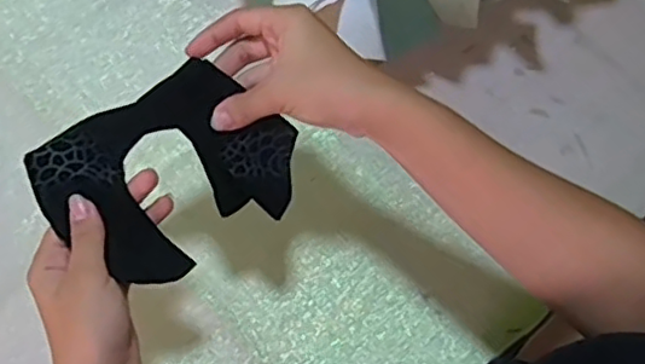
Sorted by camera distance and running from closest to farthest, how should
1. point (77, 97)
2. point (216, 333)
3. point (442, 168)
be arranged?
1. point (442, 168)
2. point (216, 333)
3. point (77, 97)

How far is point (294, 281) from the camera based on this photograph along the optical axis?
0.638 meters

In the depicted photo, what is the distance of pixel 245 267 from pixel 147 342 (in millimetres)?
103

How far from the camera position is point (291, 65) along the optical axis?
429mm

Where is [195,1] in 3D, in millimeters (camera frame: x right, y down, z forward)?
(-128, -181, 728)

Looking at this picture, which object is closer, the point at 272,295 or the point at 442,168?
the point at 442,168

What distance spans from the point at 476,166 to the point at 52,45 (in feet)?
1.564

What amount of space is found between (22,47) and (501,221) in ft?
1.685

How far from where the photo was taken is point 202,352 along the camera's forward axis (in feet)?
2.013

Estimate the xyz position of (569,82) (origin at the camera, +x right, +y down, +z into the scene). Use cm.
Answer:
(23.9, -9.6, 70.1)

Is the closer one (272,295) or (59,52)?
(272,295)

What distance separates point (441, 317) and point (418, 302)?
23 mm

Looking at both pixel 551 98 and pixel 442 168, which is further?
pixel 551 98

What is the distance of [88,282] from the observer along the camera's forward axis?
1.314 ft

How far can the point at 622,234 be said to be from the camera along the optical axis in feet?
1.349

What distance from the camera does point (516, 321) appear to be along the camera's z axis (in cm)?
62.0

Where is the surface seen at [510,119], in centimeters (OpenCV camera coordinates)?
(17.9, -6.0, 69.2)

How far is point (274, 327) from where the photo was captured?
24.58 inches

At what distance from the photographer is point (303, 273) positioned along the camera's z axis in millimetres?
639

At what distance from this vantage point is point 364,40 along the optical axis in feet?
1.982

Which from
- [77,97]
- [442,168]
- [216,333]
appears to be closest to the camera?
[442,168]

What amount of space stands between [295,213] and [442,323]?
0.526 ft

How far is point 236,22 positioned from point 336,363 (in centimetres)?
31.0
